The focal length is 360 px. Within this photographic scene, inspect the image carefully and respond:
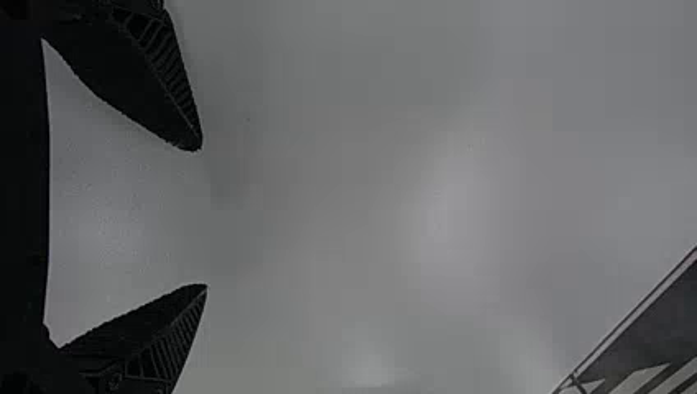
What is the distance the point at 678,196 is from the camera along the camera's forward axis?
0.851ft

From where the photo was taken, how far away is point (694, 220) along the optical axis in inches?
11.12

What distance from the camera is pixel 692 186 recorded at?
0.256 meters
